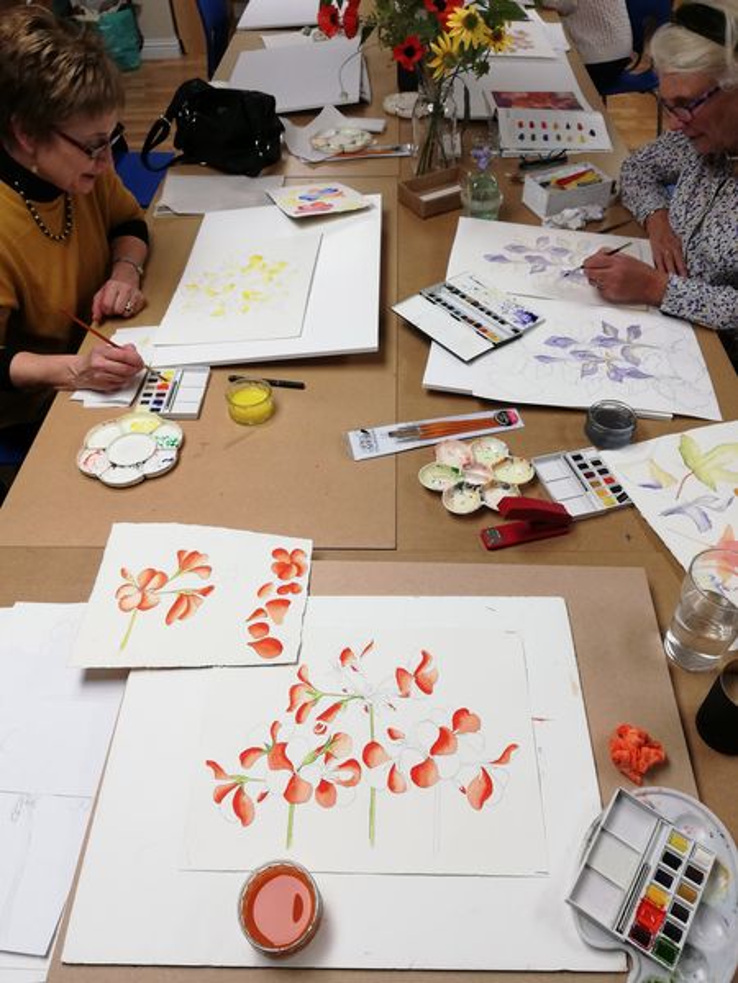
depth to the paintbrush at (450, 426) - 161.0cm.
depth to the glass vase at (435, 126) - 213.8cm.
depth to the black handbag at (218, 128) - 228.5cm.
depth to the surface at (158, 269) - 201.2cm.
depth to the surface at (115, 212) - 208.4cm.
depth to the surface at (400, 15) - 198.6cm.
